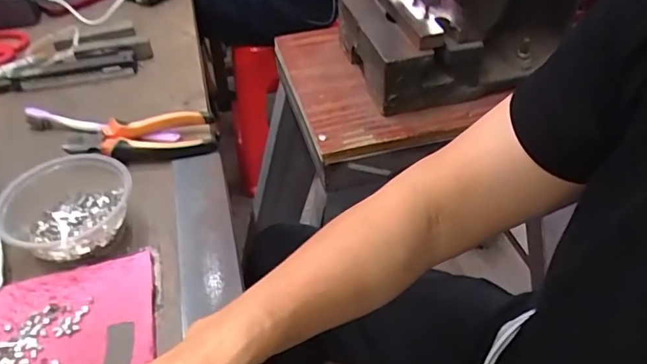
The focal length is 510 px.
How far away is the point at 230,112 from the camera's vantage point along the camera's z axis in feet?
5.70

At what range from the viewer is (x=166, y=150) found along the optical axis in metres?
0.54

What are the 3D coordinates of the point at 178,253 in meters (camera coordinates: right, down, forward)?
(-0.127, 0.062, 0.450)

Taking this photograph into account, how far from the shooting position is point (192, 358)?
29.6 centimetres

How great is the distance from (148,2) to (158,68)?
257 millimetres

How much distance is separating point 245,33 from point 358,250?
983mm

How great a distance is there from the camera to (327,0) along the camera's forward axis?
1.26m

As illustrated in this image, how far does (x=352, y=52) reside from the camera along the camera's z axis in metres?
0.72

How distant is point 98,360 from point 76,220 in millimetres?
146

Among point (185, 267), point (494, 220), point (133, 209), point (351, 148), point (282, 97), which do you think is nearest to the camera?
point (494, 220)

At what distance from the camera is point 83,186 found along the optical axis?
0.47m

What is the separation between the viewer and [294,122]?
34.76 inches

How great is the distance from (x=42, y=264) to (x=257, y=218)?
0.58 metres

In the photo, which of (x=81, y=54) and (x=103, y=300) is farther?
(x=81, y=54)

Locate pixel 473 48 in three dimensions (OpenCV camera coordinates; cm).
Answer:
(18.4, -16.4, 61.8)

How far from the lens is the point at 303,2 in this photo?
125.1cm

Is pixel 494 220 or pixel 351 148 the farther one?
pixel 351 148

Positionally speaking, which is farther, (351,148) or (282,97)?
(282,97)

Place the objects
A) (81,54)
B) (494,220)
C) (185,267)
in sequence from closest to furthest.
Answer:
(494,220) → (185,267) → (81,54)

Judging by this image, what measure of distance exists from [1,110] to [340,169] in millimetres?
415

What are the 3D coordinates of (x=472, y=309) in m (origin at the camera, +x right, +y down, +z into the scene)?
(0.161, 0.138, 0.545)

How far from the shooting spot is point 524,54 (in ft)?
2.18

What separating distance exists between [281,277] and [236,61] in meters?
1.04
